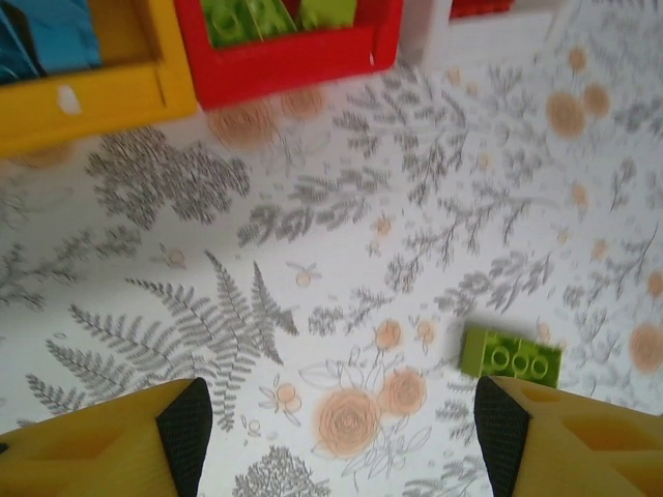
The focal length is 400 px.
whats closer to the camera the surface at (153,441) or the surface at (149,335)
Format: JSON Answer: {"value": "surface at (153,441)"}
farther from camera: the surface at (192,138) or the surface at (95,51)? Format: JSON Answer: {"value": "surface at (192,138)"}
How far away does the surface at (299,349) sit from the point where this was shot? (in m) Format: JSON Answer: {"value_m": 0.239}
Distance from the surface at (433,348) to the surface at (192,138)? (in m) Format: JSON Answer: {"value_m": 0.200}
Give the depth of the surface at (433,348) relative to the camera. (in m) Format: JSON Answer: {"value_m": 0.267}
Give me the range from the camera to the surface at (549,282). (in m) Format: JSON Answer: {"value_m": 0.303}
